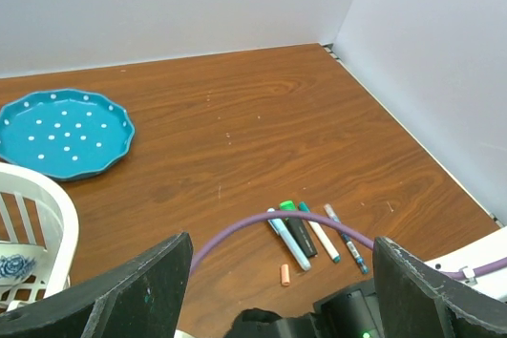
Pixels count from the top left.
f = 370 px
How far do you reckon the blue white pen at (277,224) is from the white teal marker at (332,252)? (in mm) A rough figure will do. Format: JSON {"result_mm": 105}
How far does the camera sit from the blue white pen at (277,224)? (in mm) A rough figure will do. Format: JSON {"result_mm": 610}
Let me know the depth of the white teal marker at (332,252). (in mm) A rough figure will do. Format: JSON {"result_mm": 624}
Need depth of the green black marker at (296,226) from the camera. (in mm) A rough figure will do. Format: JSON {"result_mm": 624}
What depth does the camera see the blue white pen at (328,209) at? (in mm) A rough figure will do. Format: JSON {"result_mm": 684}
